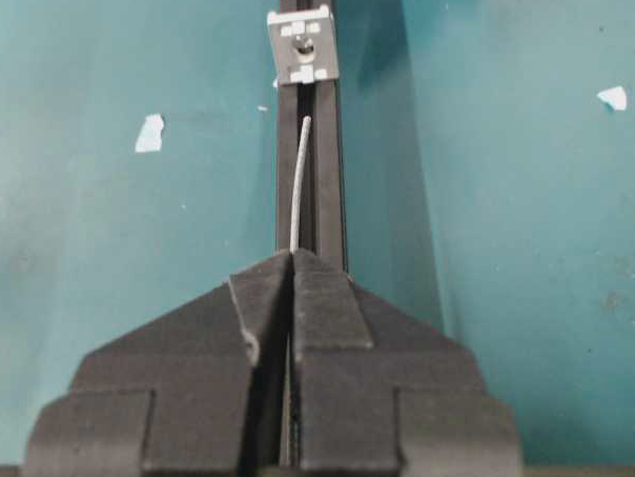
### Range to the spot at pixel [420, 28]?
approx. 28.4 cm

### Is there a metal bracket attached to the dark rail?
Yes, there is.

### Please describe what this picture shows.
The picture shows a dark gripper holding a thin grey wire or cable over a dark slotted rail with a metal bracket, on a teal surface with scattered pale patches.

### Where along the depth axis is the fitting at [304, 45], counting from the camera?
approx. 21.5 cm

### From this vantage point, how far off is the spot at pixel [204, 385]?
approx. 7.5 cm

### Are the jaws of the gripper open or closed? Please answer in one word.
Closed

